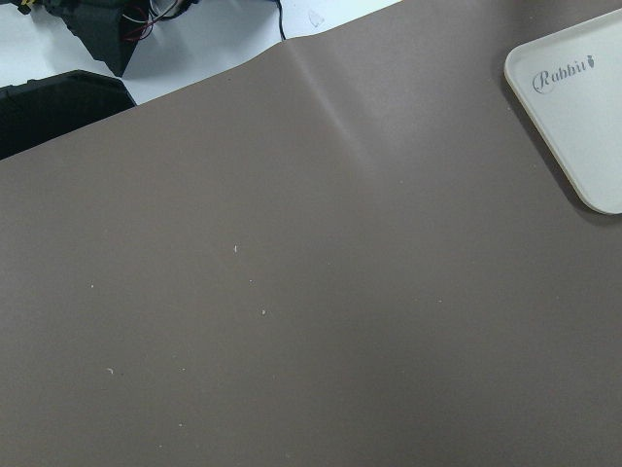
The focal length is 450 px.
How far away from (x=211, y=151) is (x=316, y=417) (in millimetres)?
296

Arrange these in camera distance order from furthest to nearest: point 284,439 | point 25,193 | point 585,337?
point 25,193 > point 585,337 > point 284,439

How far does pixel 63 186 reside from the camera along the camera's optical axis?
1.582 ft

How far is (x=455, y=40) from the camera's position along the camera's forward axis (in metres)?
0.54

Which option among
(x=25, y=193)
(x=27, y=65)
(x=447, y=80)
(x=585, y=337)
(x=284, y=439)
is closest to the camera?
(x=284, y=439)

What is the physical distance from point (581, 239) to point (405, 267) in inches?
7.41

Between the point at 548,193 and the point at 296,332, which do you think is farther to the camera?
the point at 548,193

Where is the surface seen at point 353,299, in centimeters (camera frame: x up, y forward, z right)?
(-6.3, 45.2, 4.2)

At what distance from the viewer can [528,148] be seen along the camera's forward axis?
499 mm

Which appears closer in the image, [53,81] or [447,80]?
[53,81]

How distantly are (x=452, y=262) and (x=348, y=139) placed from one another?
173mm

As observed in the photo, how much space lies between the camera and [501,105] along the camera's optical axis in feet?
1.69

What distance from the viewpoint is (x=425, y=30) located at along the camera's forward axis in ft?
1.78

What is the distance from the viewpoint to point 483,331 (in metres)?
0.44

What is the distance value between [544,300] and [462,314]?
8.6 centimetres

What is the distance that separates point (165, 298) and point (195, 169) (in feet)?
0.46

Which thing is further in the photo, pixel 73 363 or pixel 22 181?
pixel 22 181

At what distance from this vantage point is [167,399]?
1.390ft

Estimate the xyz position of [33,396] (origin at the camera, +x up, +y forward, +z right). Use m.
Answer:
(-0.151, 0.423, -0.261)

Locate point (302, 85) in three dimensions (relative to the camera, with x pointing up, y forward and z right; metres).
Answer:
(0.174, 0.520, -0.010)

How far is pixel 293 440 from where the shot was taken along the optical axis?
0.41 m

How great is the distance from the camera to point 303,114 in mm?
510

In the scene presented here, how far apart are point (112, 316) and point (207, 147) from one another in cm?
20.2
